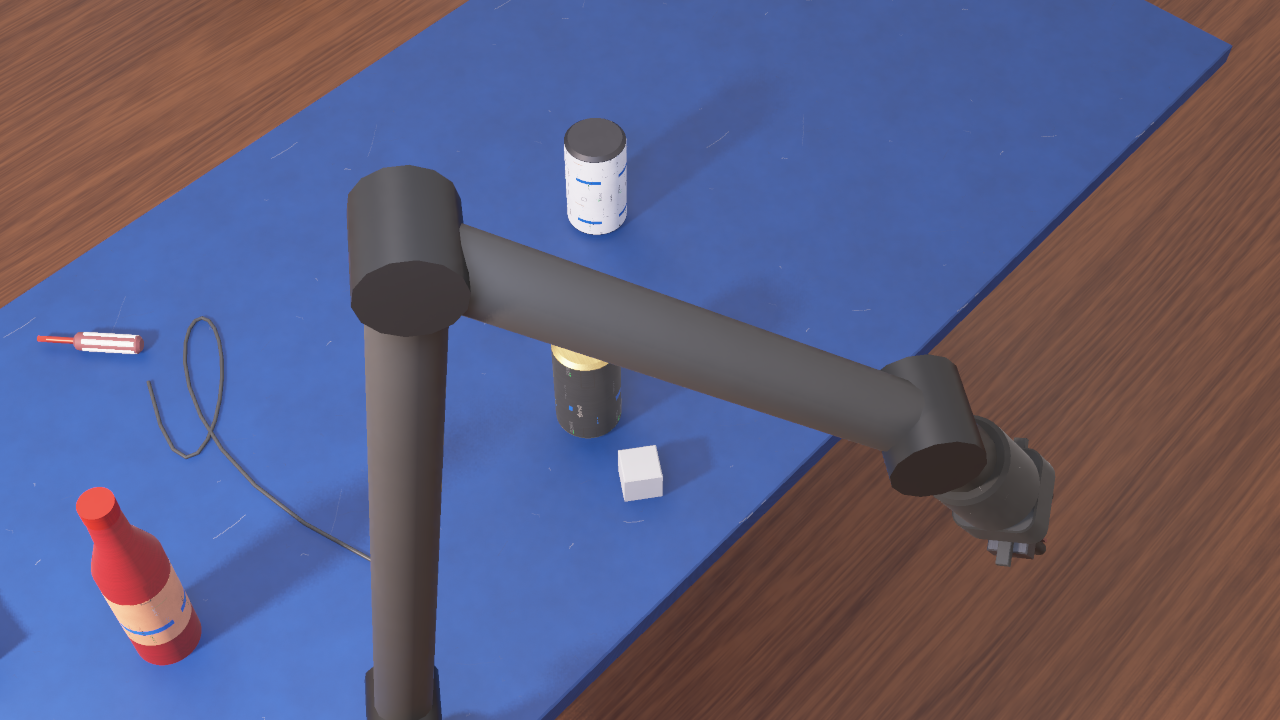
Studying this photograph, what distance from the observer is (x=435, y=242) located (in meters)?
0.731

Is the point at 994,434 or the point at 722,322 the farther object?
the point at 994,434

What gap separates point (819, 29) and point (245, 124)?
1273 mm

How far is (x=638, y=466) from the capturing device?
1.438 meters

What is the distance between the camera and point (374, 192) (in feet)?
2.456

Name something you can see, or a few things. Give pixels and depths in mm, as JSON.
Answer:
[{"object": "cube", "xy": [640, 473], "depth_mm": 1433}, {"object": "screwdriver", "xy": [100, 342], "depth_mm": 1549}]

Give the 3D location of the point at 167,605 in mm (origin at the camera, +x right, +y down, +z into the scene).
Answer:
(-406, 211, 1289)

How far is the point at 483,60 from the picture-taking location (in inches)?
72.15

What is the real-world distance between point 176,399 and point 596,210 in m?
0.480

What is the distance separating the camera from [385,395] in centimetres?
82.2

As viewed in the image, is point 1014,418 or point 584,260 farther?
point 1014,418

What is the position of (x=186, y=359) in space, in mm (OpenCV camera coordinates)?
(-470, -1, 1556)

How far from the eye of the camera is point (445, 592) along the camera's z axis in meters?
1.398

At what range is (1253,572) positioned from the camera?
2182 mm

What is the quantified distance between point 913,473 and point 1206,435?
160.5cm

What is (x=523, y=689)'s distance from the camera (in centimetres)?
134.1

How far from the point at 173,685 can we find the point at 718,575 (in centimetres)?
98.9
